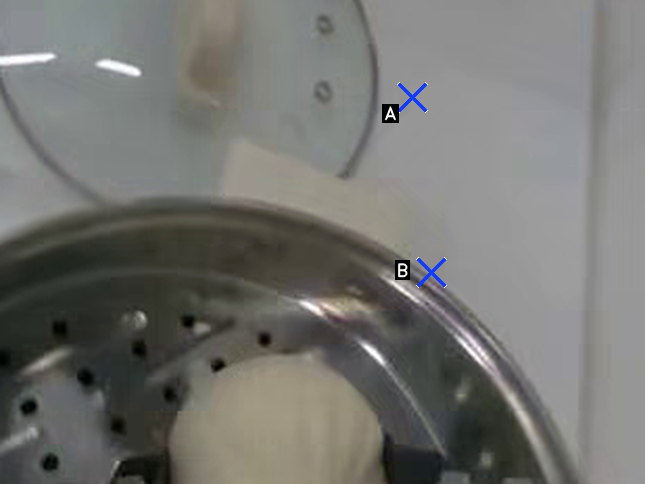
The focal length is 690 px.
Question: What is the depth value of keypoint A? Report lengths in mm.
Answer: 559

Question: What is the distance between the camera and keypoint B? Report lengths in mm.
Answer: 522

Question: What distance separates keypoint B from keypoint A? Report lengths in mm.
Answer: 140

